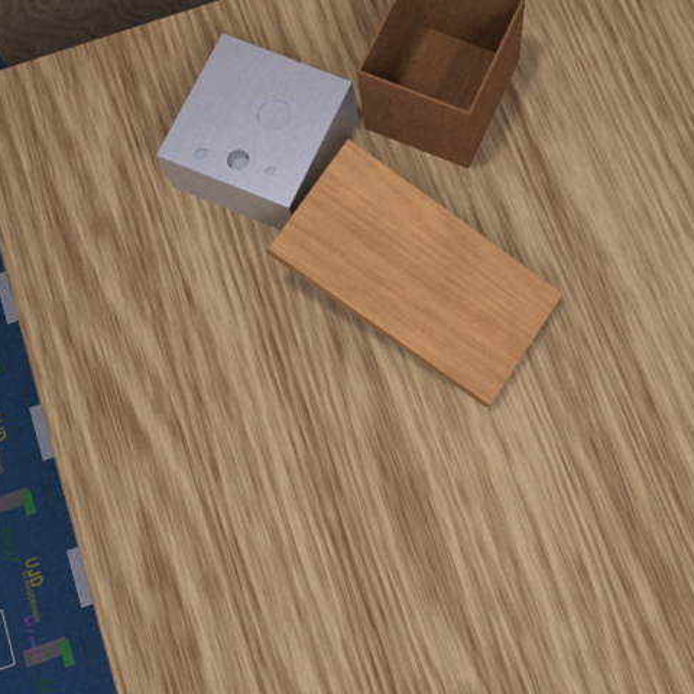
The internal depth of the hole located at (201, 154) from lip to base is 5 millimeters.
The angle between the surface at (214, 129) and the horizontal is 0°.
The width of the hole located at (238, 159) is 18 millimeters.
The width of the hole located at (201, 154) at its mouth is 11 millimeters.
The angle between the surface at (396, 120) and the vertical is 0°.
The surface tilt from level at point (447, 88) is 0°.
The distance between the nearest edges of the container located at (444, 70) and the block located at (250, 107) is 10 millimeters.
